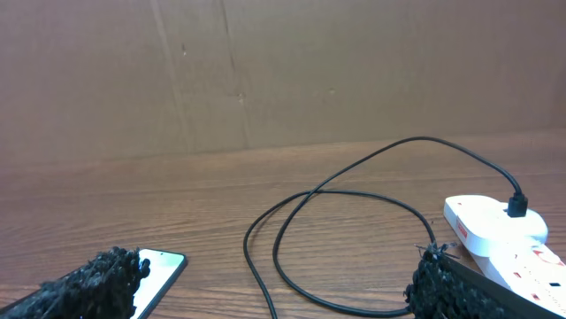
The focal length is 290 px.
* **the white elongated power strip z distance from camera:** 26.8 centimeters
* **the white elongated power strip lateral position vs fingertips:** 21.1 centimeters to the right
